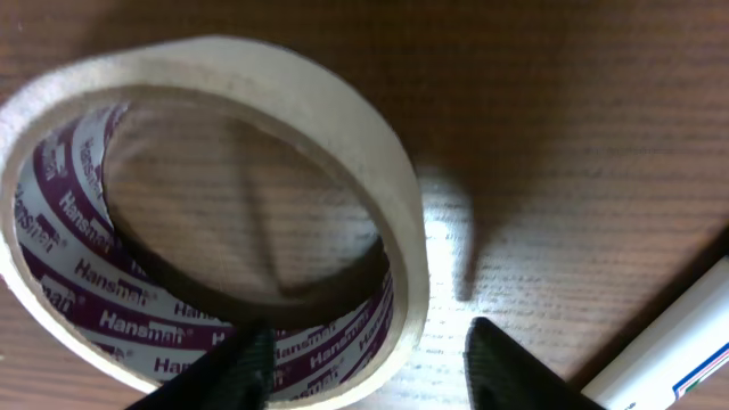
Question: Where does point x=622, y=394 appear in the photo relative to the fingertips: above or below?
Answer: below

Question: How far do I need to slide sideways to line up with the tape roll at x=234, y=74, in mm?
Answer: 18 to the left

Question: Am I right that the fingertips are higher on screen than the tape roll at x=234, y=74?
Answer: no

